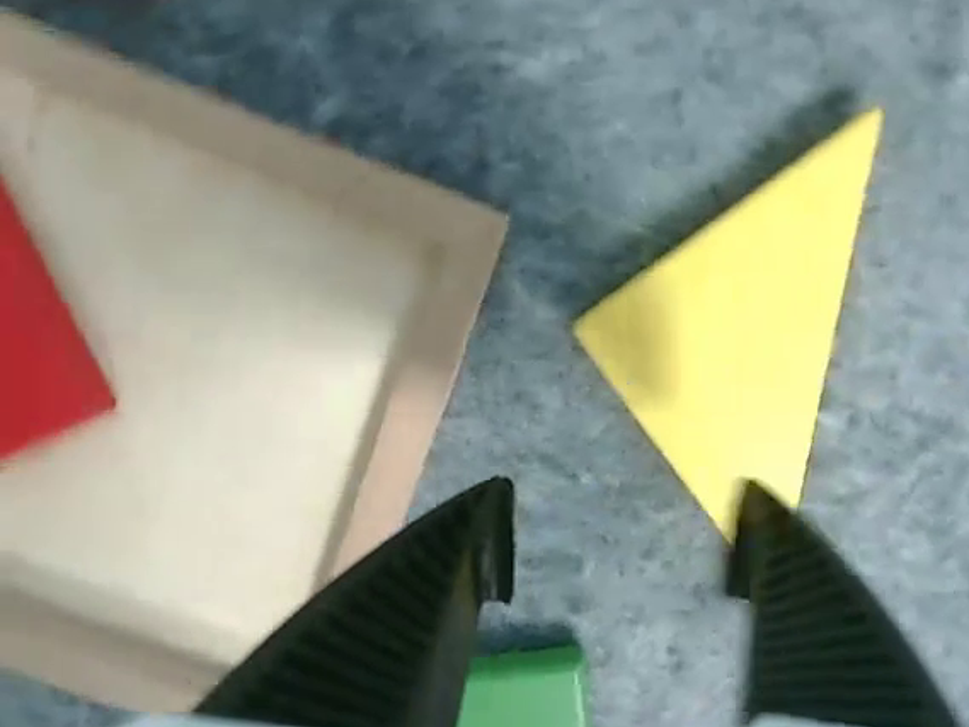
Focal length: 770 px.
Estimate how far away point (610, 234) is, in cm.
15.2
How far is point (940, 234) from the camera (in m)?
0.151
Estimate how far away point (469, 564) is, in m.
0.107
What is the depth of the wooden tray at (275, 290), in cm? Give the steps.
Actual span ≈ 12.5 cm
Edge pixels: (54, 682), (255, 117)
Apparent span = √((255 − 54)² + (682 − 117)²) = 600 px
Distance from the camera = focal length × actual span ÷ apparent span = 770 × 12.5 ÷ 600 = 16.0 cm
